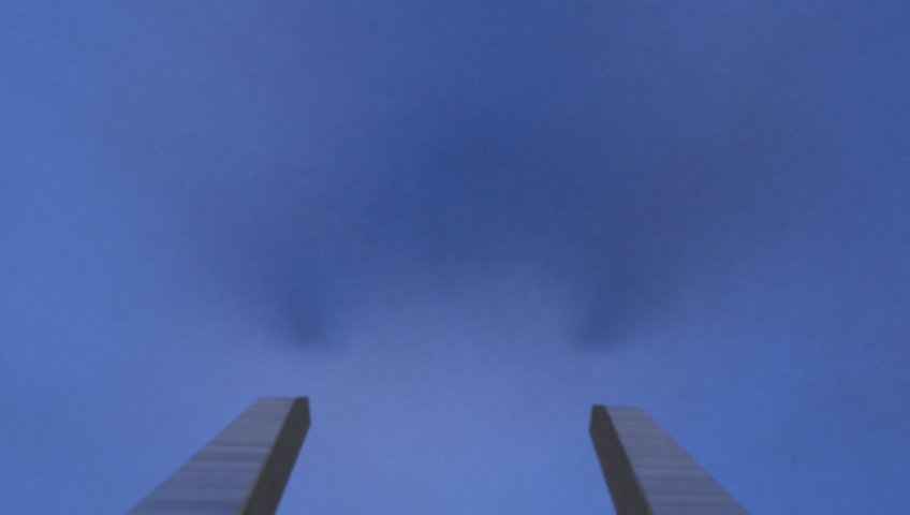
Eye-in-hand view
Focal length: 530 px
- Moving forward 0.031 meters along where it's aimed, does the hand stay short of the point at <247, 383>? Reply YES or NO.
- NO
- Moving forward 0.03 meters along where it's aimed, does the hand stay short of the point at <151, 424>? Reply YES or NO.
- NO
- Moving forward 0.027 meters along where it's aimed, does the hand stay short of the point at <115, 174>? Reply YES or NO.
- NO
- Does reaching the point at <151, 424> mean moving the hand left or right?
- left
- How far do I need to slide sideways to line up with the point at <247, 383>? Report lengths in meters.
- left by 0.041 meters
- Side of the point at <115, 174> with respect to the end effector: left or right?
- left
